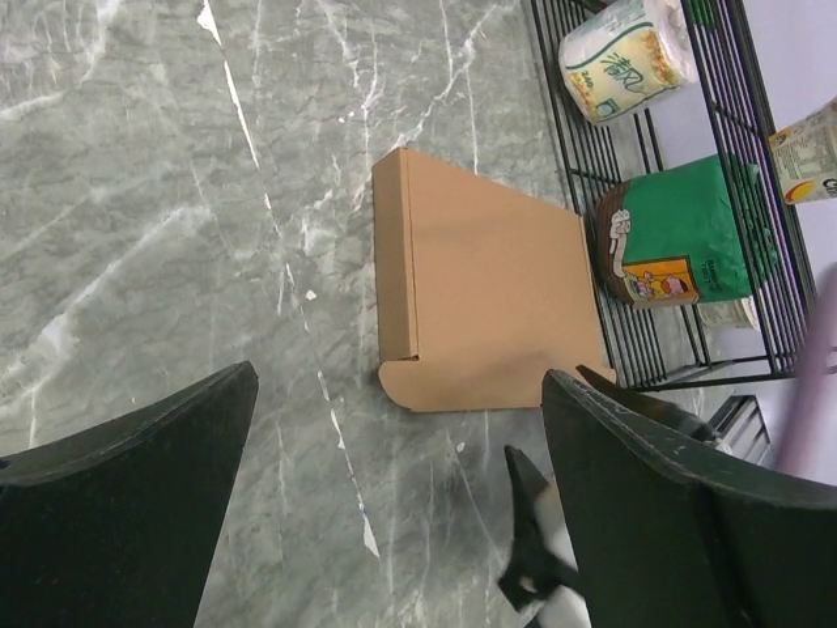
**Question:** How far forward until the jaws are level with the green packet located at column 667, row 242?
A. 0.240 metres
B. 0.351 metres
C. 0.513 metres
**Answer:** A. 0.240 metres

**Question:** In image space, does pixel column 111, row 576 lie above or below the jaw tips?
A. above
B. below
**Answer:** B. below

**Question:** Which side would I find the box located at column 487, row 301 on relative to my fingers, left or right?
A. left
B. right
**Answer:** B. right

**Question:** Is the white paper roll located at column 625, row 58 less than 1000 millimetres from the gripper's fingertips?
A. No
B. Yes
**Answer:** B. Yes

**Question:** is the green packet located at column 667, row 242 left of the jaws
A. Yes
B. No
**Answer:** B. No

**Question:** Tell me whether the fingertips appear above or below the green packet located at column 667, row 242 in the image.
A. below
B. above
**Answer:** A. below

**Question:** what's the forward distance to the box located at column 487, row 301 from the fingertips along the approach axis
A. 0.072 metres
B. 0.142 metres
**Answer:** B. 0.142 metres

